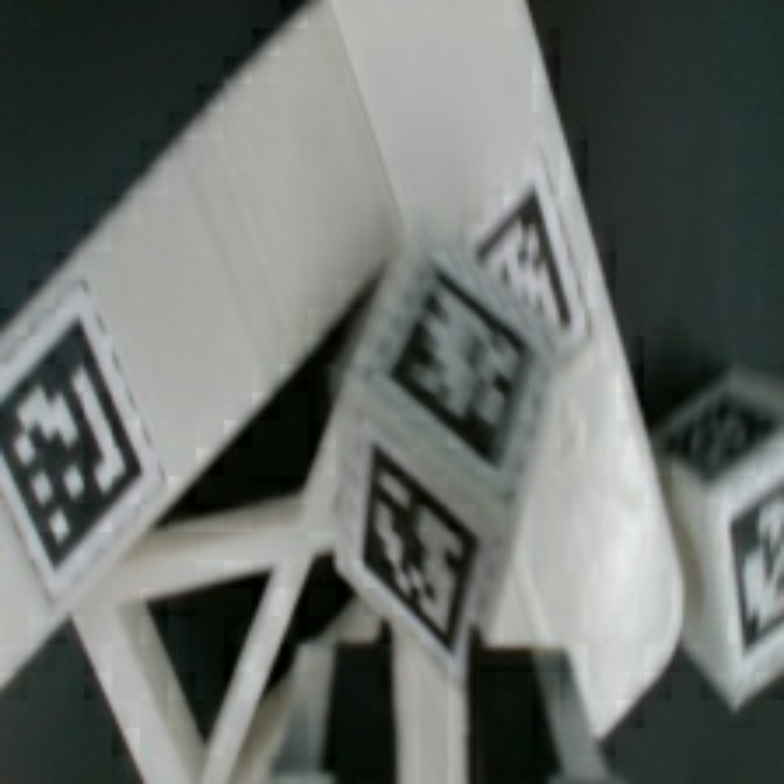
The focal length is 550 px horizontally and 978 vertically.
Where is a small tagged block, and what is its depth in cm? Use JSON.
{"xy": [439, 411], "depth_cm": 9.5}
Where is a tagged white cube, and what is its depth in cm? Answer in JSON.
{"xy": [719, 456], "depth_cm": 13.3}
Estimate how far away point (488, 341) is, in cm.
10.4
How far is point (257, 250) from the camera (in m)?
0.11
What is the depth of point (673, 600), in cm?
13.5
